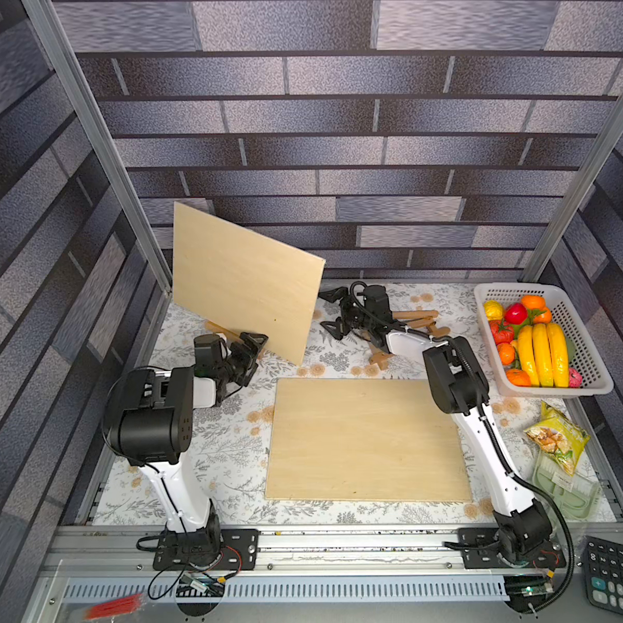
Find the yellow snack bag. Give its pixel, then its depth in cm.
(555, 433), 85.6 cm
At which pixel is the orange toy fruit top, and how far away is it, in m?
(533, 302), 1.050 m
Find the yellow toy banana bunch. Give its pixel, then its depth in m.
(542, 348), 0.954 m
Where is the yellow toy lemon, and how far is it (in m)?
(494, 311), 1.065 m
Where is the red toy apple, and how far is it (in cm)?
(516, 313), 101.5 cm
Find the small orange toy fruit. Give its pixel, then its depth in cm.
(506, 351), 99.5 cm
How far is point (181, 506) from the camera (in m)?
0.600
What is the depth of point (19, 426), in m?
0.677
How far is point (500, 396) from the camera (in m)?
0.977
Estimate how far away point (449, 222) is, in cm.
110.9
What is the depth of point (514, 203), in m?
1.066
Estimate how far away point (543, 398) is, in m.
0.962
